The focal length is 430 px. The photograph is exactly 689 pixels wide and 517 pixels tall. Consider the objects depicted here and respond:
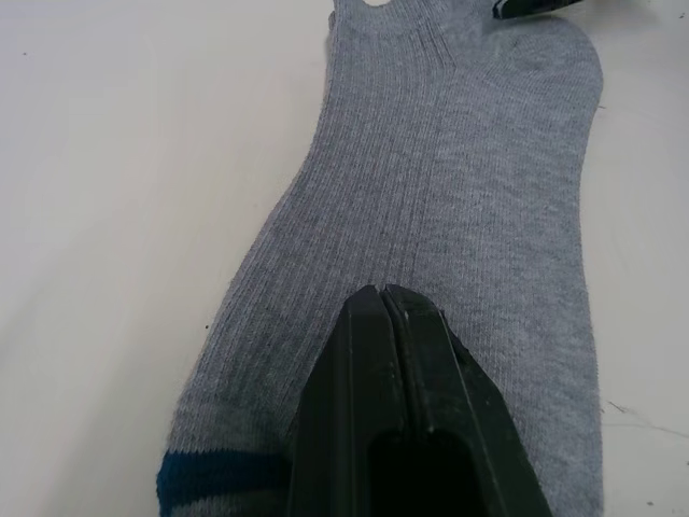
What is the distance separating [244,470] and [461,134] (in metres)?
0.10

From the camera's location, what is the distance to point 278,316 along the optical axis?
0.298 ft

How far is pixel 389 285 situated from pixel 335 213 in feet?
0.09

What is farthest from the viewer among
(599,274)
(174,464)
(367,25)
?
(367,25)

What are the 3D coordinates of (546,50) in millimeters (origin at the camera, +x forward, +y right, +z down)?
(139, 67, -69)

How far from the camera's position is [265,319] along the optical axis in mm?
90

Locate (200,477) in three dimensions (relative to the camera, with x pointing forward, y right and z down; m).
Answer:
(0.070, -0.024, 0.037)

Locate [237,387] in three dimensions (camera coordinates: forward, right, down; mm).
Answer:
(80, -20, 25)

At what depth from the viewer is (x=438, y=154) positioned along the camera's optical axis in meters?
0.12

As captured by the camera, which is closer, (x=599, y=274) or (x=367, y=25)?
(x=599, y=274)

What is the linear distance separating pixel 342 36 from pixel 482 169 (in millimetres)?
74

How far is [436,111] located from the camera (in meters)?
0.12

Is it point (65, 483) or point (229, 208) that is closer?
point (65, 483)

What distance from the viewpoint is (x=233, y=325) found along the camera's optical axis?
89 mm

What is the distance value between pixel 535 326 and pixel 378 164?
2.26 inches

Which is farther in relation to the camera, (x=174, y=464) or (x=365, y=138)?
(x=365, y=138)

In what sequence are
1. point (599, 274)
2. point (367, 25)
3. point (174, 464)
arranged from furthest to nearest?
point (367, 25), point (599, 274), point (174, 464)

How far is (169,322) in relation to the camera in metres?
0.11

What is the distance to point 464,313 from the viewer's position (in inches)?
3.61

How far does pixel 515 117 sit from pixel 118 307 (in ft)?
0.40

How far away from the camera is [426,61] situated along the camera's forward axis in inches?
5.42

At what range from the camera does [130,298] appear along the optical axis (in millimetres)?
113

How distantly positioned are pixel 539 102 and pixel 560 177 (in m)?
0.03
